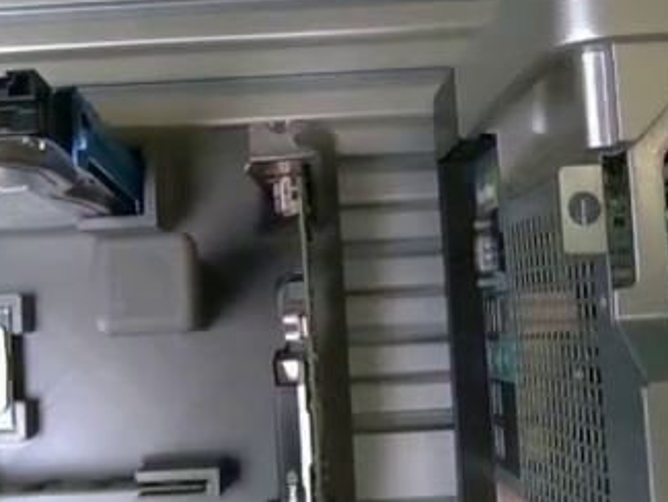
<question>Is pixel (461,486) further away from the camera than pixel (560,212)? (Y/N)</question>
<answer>Y.</answer>
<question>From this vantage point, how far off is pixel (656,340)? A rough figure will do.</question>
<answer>Approximately 22cm.</answer>
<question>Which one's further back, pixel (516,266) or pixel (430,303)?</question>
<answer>Pixel (430,303).</answer>
